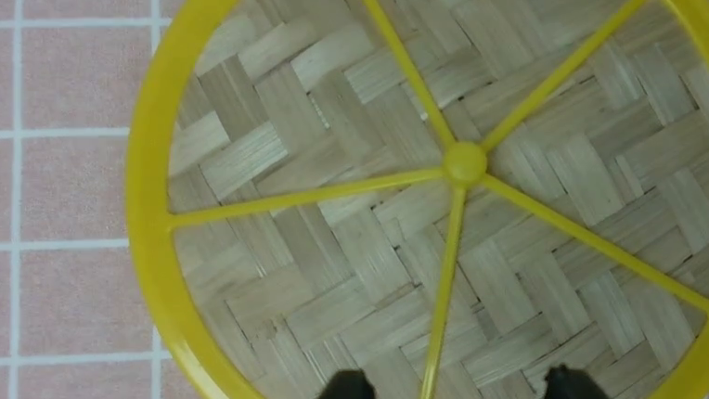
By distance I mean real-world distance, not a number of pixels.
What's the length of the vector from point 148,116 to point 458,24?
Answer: 10.9 cm
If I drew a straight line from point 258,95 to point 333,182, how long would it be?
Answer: 4.0 cm
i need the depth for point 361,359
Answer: 27.1 cm
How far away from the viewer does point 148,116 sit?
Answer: 29.3 cm
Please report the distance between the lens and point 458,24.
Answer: 28.4 cm
